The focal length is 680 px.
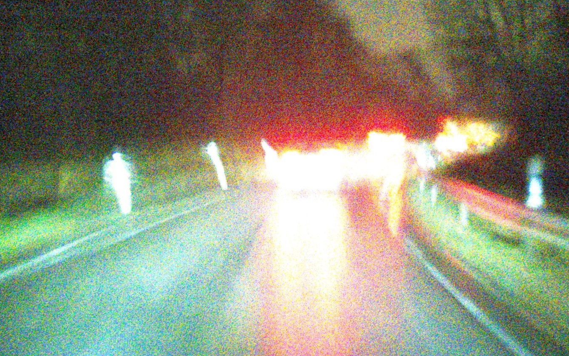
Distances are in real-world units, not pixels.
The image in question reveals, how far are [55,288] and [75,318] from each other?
3.67ft

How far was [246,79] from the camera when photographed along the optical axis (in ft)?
129

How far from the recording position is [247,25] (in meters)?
35.8

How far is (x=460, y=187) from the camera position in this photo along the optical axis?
19.9m

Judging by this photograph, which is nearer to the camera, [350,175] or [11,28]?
[350,175]

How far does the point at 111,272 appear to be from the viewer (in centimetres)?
772

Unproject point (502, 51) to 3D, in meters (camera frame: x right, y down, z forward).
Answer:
(13.51, -7.45, 42.59)

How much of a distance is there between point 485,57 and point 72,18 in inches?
983

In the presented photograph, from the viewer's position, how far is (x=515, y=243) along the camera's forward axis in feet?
30.1

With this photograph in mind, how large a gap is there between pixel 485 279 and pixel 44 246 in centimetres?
578

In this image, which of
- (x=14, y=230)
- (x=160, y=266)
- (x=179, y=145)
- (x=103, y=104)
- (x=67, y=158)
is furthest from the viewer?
(x=179, y=145)

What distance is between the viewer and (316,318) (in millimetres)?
6010

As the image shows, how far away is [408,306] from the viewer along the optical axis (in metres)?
6.61

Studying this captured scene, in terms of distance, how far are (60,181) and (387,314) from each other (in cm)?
1933

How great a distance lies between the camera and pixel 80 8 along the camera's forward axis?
977 inches

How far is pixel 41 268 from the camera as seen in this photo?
7860 millimetres

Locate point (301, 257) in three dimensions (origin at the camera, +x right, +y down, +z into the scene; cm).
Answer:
(21, 97, 888)

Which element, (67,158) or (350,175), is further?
(67,158)

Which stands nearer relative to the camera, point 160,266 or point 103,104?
point 160,266

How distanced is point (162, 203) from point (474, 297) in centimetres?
947

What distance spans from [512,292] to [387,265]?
1.84m

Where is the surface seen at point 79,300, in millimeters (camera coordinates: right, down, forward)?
(-1921, 1092, 6383)

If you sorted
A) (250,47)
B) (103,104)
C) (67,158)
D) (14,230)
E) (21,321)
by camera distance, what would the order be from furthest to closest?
(250,47), (103,104), (67,158), (14,230), (21,321)
